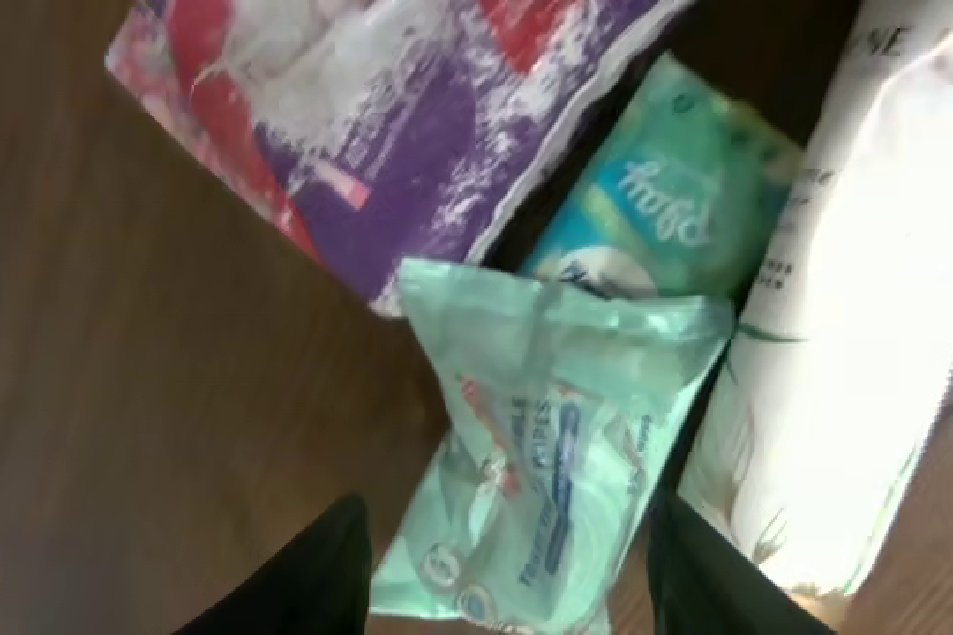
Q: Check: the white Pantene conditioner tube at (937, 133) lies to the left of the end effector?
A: No
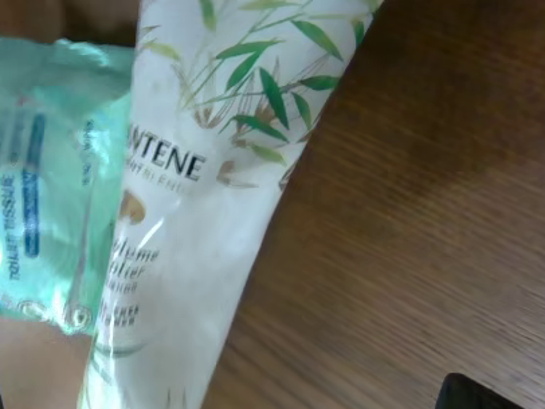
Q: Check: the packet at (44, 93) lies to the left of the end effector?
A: Yes
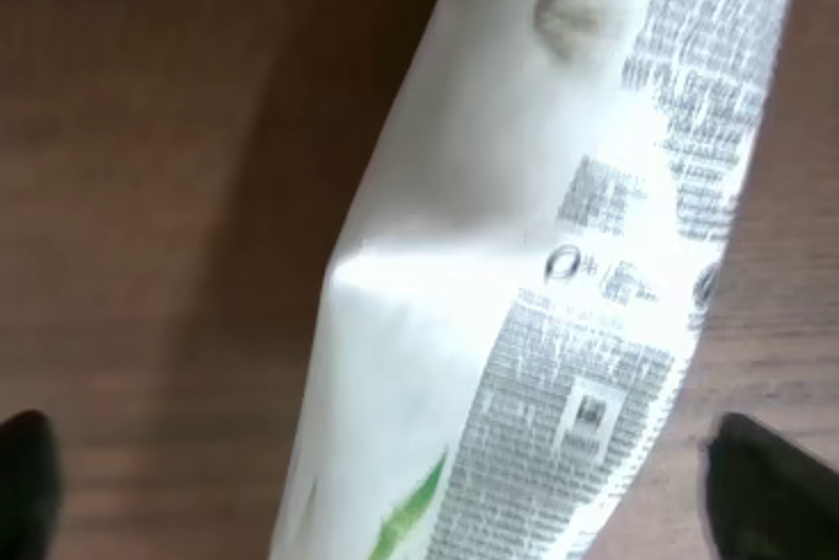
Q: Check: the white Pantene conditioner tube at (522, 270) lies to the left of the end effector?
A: No
